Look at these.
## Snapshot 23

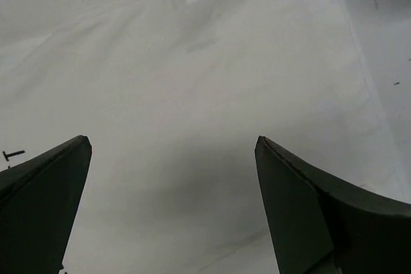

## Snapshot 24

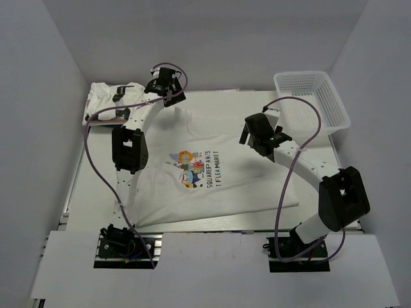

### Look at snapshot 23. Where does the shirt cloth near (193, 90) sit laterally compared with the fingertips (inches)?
0.5 inches to the right.

